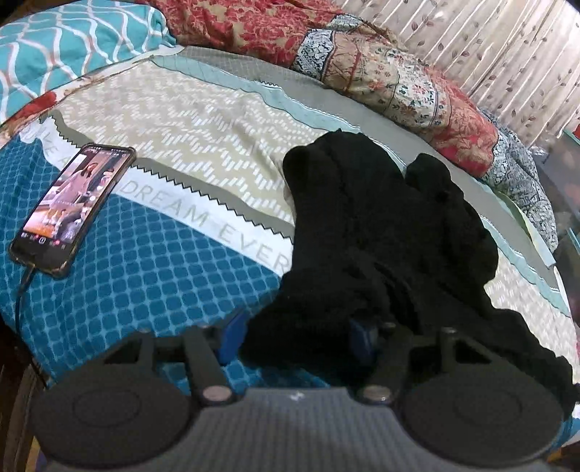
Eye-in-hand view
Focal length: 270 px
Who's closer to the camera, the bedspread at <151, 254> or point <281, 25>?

The bedspread at <151, 254>.

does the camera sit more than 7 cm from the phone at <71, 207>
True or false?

True.

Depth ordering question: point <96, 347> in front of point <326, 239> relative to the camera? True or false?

True.

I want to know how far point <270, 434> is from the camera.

4.6 cm.

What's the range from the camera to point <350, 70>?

54.1 cm.

